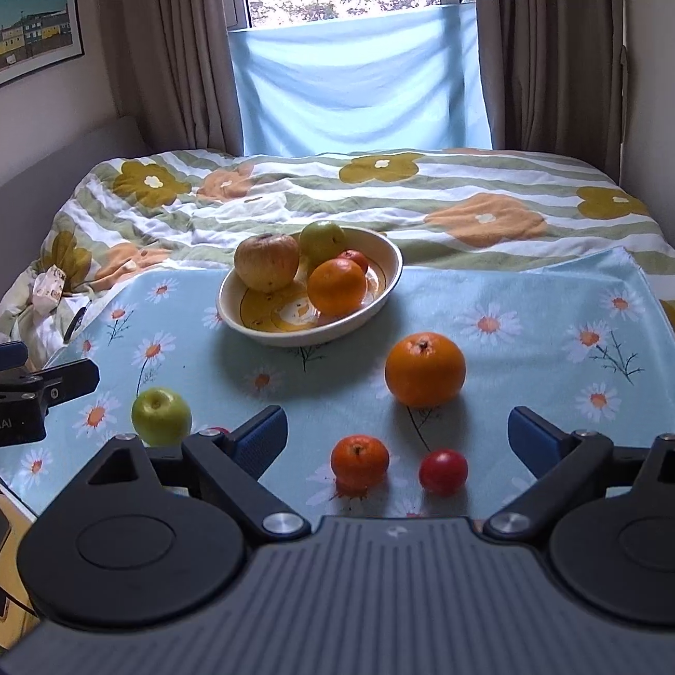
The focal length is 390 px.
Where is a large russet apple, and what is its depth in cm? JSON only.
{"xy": [267, 261], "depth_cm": 38.6}
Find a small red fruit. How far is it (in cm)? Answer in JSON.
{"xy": [443, 472], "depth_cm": 23.4}
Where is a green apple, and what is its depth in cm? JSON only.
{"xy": [160, 413], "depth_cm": 26.1}
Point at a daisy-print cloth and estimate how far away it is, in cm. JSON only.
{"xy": [576, 340], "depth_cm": 33.8}
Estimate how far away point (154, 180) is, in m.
1.20
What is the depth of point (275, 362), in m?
0.35
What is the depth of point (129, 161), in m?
1.16
